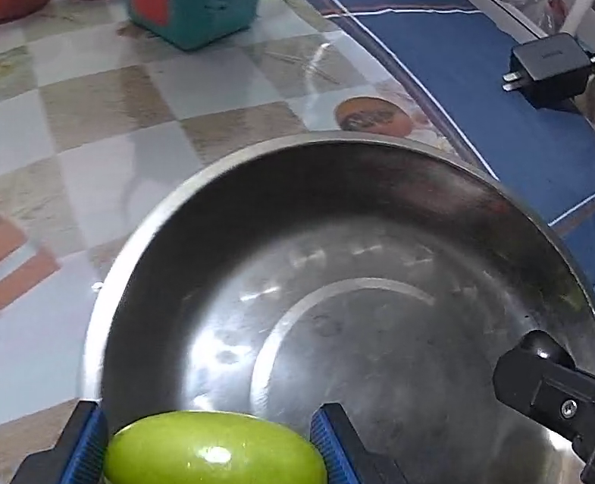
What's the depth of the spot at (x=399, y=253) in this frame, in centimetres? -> 22.6 cm
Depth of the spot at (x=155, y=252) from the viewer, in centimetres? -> 16.5 cm
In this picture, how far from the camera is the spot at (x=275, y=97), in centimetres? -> 27.0 cm
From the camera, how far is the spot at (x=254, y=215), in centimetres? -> 20.2 cm
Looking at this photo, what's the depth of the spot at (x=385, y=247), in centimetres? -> 22.6 cm
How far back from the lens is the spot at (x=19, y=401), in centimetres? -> 14.9 cm
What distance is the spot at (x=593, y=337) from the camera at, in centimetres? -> 19.5 cm
